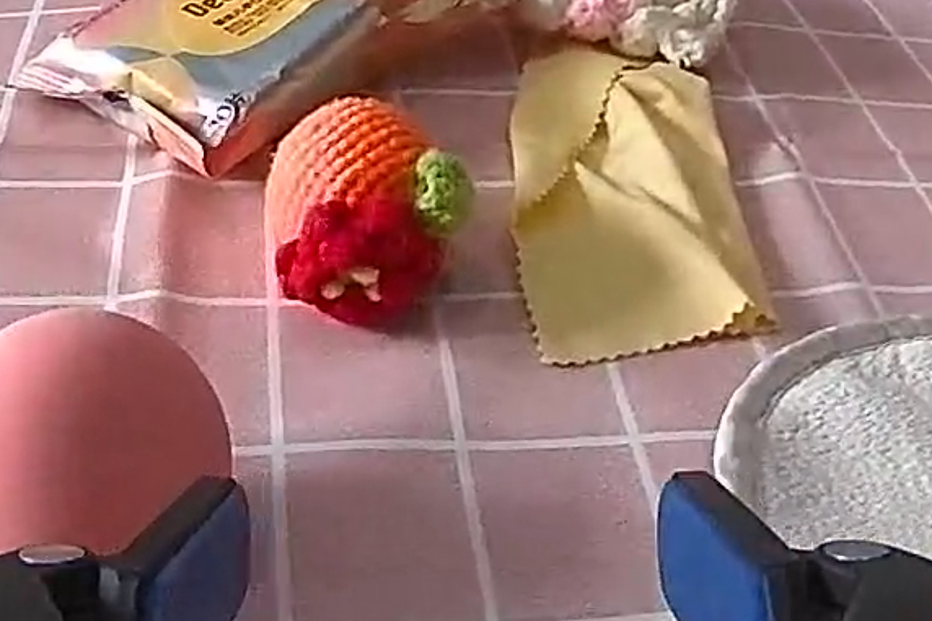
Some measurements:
Question: Sorting the pink ball and the red flower seen at (370, 219) by pixel x in descending order, which comes first, the red flower seen at (370, 219) or the pink ball?
Answer: the red flower

Question: If the yellow cloth seen at (624, 204) were slid sideways to the nearer side edge of the photo, which edge would it reach, left or right?
Answer: right

Question: After rotating the image 180 degrees, does the red flower seen at (370, 219) appear to the left of the pink ball?
Answer: yes

Question: For a grab at the centre of this view, which way would the grab be too far relative to the snack packet seen at (268, 35), right or left?
Answer: right

Question: If pixel rows were numbered from the bottom of the photo upward, which of the snack packet seen at (268, 35) or the pink ball would sit on a lower-numbered row?
Answer: the pink ball

